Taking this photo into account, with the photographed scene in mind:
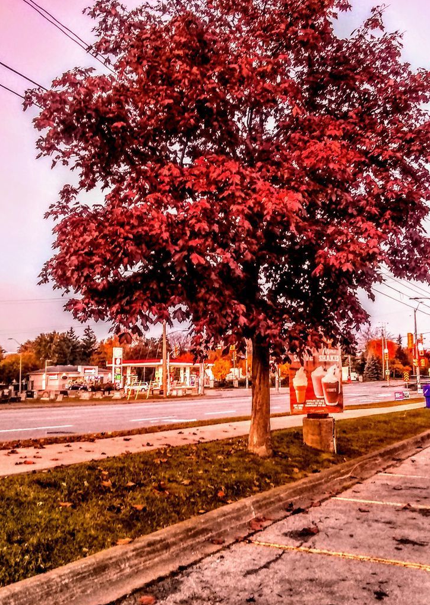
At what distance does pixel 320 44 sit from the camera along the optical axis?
9.14 m

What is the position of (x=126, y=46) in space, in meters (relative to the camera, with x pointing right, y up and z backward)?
(-1.34, 3.88, -8.75)

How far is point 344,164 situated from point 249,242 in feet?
5.53

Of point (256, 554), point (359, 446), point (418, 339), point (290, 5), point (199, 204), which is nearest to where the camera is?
point (256, 554)

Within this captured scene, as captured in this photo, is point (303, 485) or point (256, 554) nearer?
point (256, 554)

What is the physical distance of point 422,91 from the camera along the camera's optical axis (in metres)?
9.15

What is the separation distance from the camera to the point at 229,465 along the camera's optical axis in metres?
8.99

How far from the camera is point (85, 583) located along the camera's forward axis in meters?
4.39

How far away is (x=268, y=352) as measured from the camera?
31.9 ft

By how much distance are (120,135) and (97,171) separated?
0.96 metres

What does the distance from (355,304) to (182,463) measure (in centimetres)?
370

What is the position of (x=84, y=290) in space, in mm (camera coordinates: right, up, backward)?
(-1729, 164, -7808)

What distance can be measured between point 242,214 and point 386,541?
382 centimetres

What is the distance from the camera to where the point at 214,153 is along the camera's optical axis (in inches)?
342

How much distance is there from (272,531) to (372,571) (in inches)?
59.7

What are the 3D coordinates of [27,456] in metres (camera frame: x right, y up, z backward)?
(-3.11, -2.54, -9.88)

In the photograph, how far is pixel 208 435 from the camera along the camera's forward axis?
13802 millimetres

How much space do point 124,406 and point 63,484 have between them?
27.4m

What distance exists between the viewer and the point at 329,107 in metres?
9.78

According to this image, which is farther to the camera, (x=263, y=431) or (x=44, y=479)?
(x=263, y=431)

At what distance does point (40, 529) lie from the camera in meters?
5.34

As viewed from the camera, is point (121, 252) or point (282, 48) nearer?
point (121, 252)

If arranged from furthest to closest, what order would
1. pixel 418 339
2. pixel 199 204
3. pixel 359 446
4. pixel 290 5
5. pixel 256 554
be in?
pixel 418 339 → pixel 359 446 → pixel 290 5 → pixel 199 204 → pixel 256 554
